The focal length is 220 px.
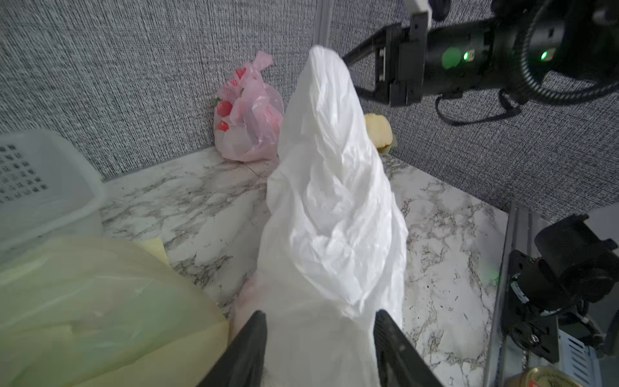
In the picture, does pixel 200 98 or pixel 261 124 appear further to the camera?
pixel 200 98

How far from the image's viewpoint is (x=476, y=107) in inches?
22.08

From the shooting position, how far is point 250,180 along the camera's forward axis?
50.2 centimetres

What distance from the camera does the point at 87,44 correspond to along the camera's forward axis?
38.6 cm

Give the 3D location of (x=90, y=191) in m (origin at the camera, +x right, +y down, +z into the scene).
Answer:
(-0.322, -0.007, 0.308)

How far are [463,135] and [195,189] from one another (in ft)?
2.286

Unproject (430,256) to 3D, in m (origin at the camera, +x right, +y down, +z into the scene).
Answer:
(0.221, 0.108, 0.421)

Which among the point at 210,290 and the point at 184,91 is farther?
the point at 184,91

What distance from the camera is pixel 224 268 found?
1.138ft

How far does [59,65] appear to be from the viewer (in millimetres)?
372

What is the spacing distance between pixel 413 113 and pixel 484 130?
18.8 centimetres

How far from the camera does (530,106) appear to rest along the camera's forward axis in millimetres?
501

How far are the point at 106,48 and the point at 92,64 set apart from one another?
36mm

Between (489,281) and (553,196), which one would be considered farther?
(553,196)

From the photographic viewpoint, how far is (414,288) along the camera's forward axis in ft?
1.209

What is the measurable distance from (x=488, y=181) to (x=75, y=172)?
35.23 inches

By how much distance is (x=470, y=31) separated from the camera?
19.5 centimetres
